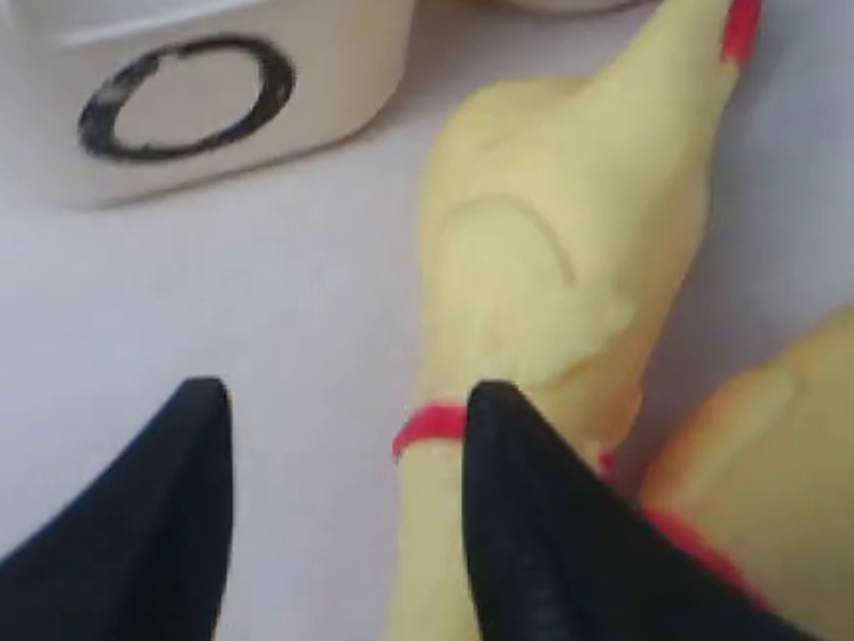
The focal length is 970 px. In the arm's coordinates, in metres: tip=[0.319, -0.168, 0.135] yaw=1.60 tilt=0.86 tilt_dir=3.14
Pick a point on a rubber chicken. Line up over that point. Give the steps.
Rubber chicken: pixel (567, 188)
Where the gripper would land: (320, 596)
Gap right in the picture ≈ 0.053 m
Gap up in the picture ≈ 0.079 m
Picture right, in the arm's axes = (cos(yaw), sin(yaw)) = (cos(1.60), sin(1.60)) = (-0.029, 1.000)
Picture up, in the arm's axes = (-sin(yaw), cos(yaw)) = (-1.000, -0.029)
Move = gap right × picture right + gap up × picture up = 0.053 × (-0.029, 1.000) + 0.079 × (-1.000, -0.029) = (-0.081, 0.051) m
Target = tip + move = (0.319, -0.168) + (-0.081, 0.051) = (0.238, -0.117) m
Length of the move = √((-0.081)² + 0.051²) = 0.096 m
Lined up to begin with (within 0.02 m)? 0.096 ≥ 0.02, so no
